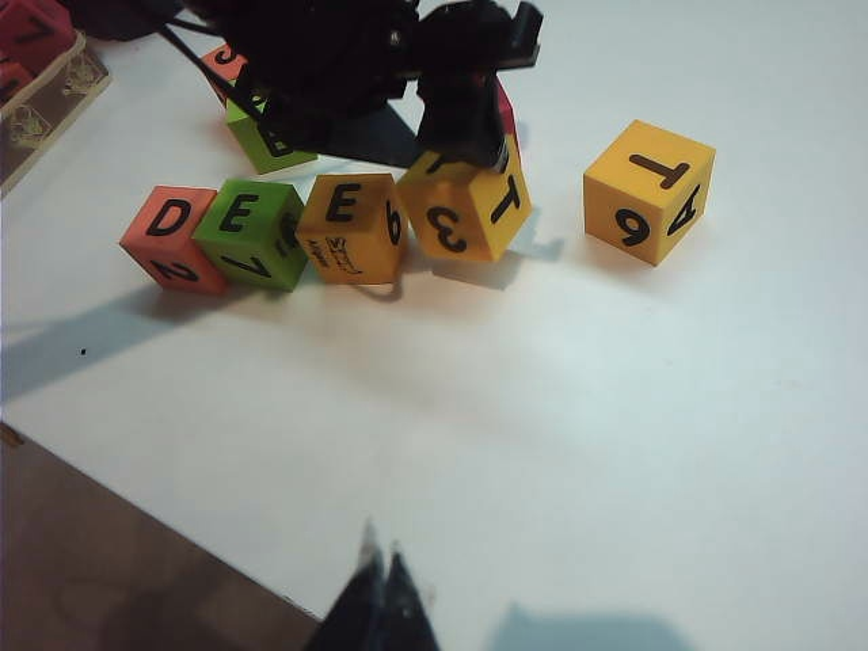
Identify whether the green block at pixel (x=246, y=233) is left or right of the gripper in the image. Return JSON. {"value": "left"}
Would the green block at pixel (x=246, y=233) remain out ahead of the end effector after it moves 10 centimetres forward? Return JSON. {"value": true}
